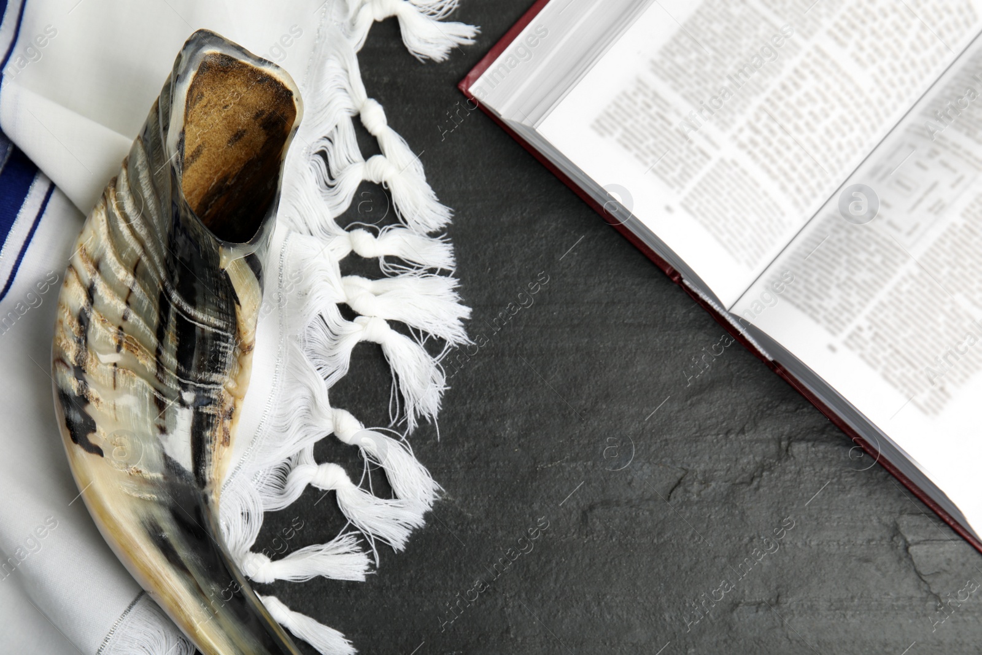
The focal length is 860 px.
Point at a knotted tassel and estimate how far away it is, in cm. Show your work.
Position in the image: (398, 355)
Opposite edges: (312, 326), (441, 394)
Span in the image = √((441 − 312)² + (394 − 326)²) = 146 px
Actual span ≈ 5.0 cm
Distance from the camera = focal length × actual span ÷ span in the image = 860 × 5.0 ÷ 146 = 29.5 cm
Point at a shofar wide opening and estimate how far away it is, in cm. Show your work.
Position in the image: (234, 143)
Opposite edges: (228, 240), (238, 61)
Span in the image = √((238 − 228)² + (240 − 61)²) = 179 px
Actual span ≈ 5.2 cm
Distance from the camera = focal length × actual span ÷ span in the image = 860 × 5.2 ÷ 179 = 25.0 cm
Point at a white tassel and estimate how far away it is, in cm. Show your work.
Position in the image: (383, 174)
Opposite edges: (318, 157), (450, 219)
Span in the image = √((450 − 318)² + (219 − 157)²) = 146 px
Actual span ≈ 5.1 cm
Distance from the camera = focal length × actual span ÷ span in the image = 860 × 5.1 ÷ 146 = 30.0 cm
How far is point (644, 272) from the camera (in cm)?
30.0
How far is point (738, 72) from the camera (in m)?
0.288
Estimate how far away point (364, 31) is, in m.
0.303
